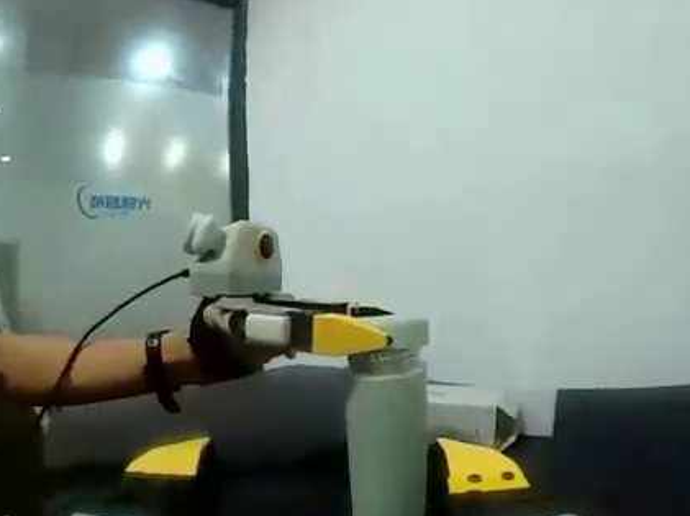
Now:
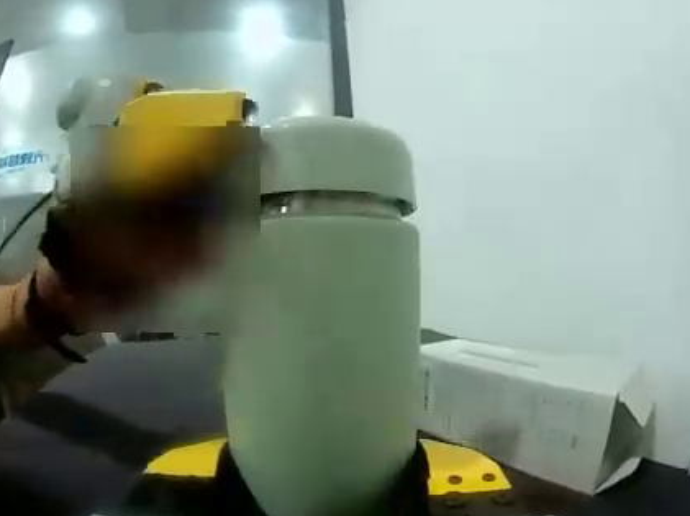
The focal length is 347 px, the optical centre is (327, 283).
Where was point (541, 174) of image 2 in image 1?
[424, 247]
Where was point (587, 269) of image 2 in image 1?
[462, 316]
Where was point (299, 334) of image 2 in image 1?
[402, 413]
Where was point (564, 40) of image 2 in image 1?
[454, 140]
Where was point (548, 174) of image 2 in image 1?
[430, 247]
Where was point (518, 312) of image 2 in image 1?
hidden
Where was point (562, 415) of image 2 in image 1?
[467, 419]
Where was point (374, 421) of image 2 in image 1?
[421, 435]
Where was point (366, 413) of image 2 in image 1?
[419, 433]
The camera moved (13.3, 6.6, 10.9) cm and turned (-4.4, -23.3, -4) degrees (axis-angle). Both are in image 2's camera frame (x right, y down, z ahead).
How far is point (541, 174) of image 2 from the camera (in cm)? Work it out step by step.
Same point in image 1: (424, 247)
Lens distortion: too large to triangulate
Depth ≈ 43.0 cm
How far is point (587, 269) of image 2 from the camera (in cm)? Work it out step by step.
Same point in image 1: (462, 316)
Lens distortion: too large to triangulate
Depth ≈ 36.9 cm
